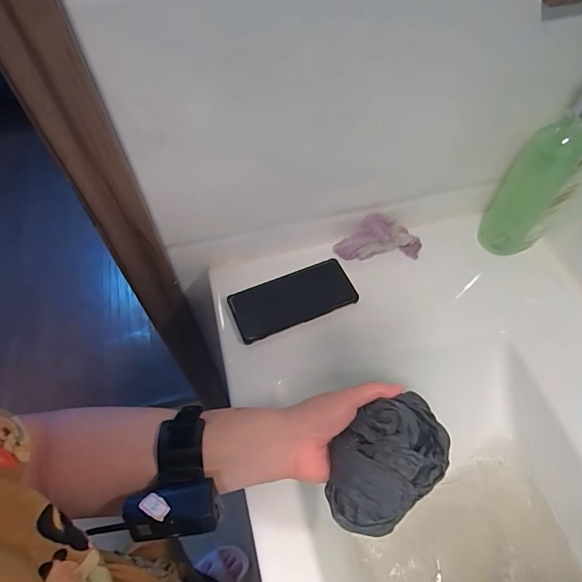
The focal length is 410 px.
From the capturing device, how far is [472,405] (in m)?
0.562

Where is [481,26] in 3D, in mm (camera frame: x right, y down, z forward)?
(209, -290, 462)

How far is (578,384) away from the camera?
0.584m

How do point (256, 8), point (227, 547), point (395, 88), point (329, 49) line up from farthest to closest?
point (227, 547) > point (395, 88) > point (329, 49) > point (256, 8)

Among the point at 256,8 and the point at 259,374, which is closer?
the point at 256,8

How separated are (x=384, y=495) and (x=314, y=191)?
36.8cm

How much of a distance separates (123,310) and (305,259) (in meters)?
1.314

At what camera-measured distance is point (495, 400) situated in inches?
21.95

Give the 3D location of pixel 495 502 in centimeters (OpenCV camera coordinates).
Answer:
(26.8, 27.7, 53.7)

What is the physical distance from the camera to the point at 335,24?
0.411 meters

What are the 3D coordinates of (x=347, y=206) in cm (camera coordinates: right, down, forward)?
(7.9, -11.9, 58.9)

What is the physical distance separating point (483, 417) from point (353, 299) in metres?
0.238

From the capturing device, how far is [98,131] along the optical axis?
1.263 ft

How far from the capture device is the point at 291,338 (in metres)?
0.545

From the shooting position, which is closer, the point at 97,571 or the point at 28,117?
the point at 97,571

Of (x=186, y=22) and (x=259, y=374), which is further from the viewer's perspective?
(x=259, y=374)

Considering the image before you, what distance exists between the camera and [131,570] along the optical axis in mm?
350

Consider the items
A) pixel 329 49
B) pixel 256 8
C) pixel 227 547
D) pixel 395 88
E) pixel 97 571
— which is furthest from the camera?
pixel 227 547

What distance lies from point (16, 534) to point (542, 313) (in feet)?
2.212

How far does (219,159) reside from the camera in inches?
18.67

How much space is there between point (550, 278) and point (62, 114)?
649 mm

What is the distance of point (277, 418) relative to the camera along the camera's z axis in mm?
356

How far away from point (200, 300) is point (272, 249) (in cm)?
14.7
